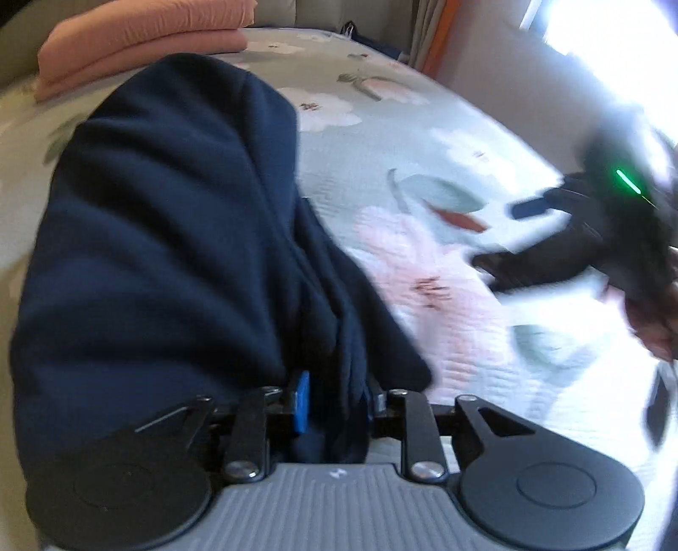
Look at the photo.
Q1. Guess how far the large navy garment @ 169,233 is from the lens.
A1. about 12.4 cm

Q2. Distance from camera: which is greater, the surface at 264,467 or the surface at 284,310?
A2. the surface at 284,310

Q3. depth of the floral bedspread @ 423,140
A3. about 48.9 cm

Q4. How far is the surface at 561,522 from me, looking through this camera?
A4. about 3.6 cm

Q5. Calculate the distance from the large navy garment @ 169,233 to the surface at 498,246.
A5. about 36.4 cm

Q6. Along the viewing direction, how far away is the surface at 498,246?
A6. about 35.7 cm

Q7. Give me the range from the camera to the surface at 81,253.
A7. about 10.8 cm

